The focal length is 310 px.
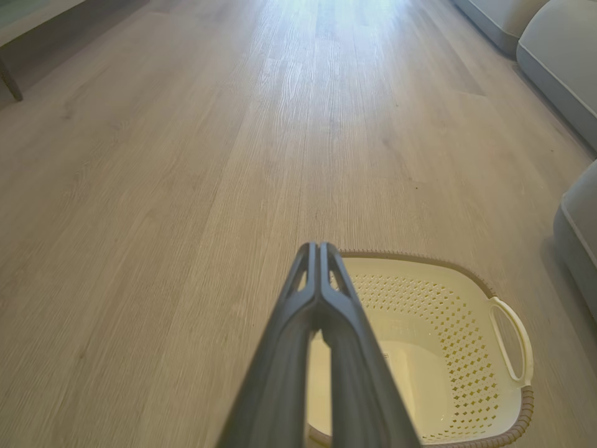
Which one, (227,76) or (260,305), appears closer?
(260,305)

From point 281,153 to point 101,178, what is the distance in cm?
41.2

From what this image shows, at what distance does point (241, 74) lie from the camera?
1051 millimetres

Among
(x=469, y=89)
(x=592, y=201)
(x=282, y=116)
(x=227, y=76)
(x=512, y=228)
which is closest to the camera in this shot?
(x=592, y=201)

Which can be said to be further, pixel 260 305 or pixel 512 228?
pixel 512 228

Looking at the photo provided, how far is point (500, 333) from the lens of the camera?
38.5 centimetres

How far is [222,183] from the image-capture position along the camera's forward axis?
0.719m

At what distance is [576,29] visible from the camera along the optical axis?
1.003 metres

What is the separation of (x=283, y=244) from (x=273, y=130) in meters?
0.390

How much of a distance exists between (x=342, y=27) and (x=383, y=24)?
0.918 feet

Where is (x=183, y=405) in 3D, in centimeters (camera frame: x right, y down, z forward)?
(-15.9, 25.2, 43.8)

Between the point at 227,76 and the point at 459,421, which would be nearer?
the point at 459,421

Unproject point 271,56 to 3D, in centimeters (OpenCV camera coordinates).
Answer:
(-10.7, -65.6, 117.2)

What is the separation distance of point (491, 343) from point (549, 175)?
0.750m

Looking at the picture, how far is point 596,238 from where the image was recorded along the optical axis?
49.9 centimetres

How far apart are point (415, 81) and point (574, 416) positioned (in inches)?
45.08

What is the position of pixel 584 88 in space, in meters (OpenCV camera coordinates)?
(1.015, -0.482, 0.947)

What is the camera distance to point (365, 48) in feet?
4.356

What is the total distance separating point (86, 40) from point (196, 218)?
38.06 inches

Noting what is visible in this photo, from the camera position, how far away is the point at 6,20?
761mm

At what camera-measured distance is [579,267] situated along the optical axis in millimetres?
540

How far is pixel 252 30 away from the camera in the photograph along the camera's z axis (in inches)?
51.68

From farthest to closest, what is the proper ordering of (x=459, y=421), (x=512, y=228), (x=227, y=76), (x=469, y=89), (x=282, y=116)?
(x=469, y=89), (x=227, y=76), (x=282, y=116), (x=512, y=228), (x=459, y=421)
